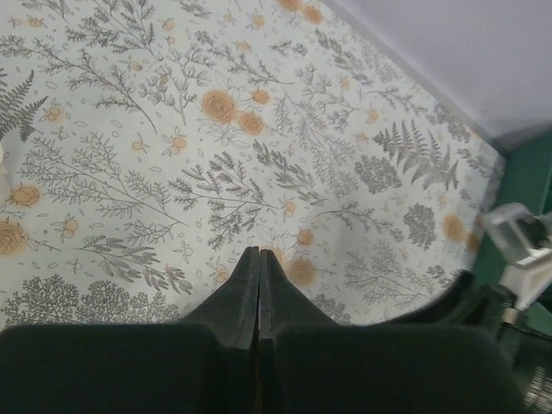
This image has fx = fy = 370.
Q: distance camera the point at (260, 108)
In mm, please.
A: 434
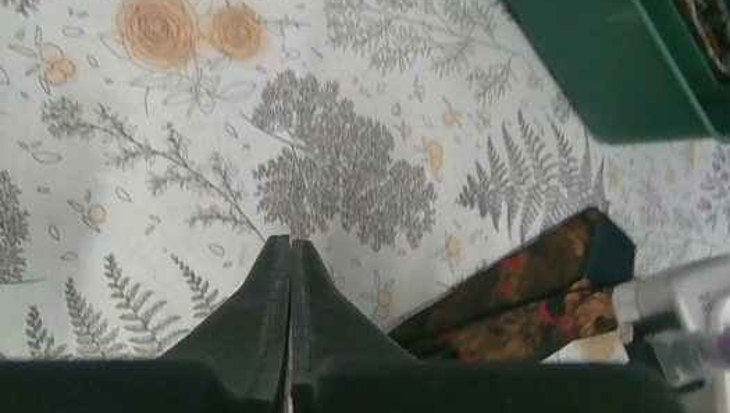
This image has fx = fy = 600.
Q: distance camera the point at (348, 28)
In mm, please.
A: 337
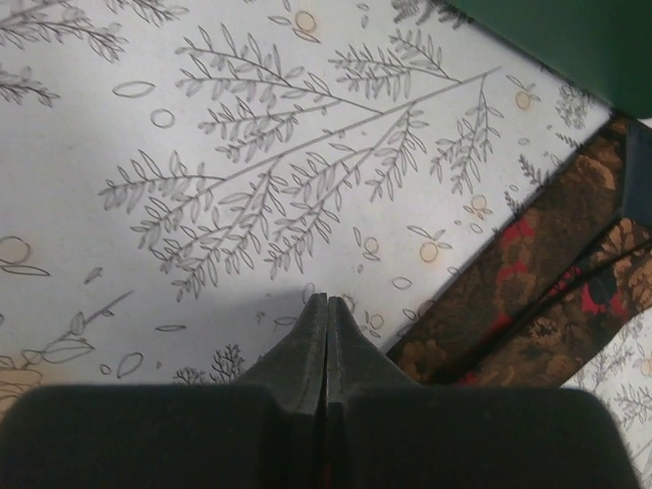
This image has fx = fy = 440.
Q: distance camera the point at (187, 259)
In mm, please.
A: 136
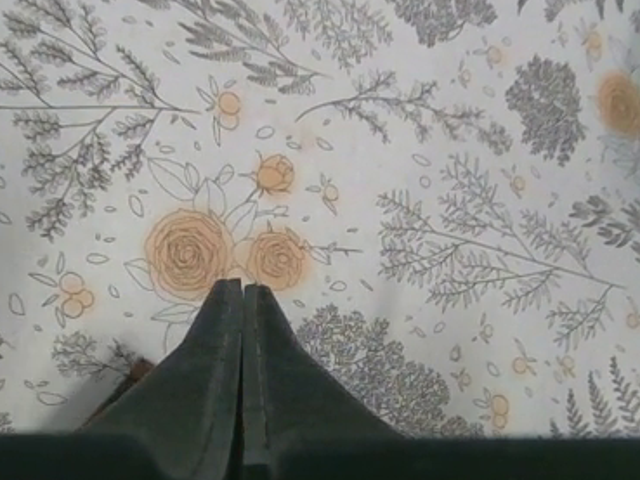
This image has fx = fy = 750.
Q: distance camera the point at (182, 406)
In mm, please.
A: 86
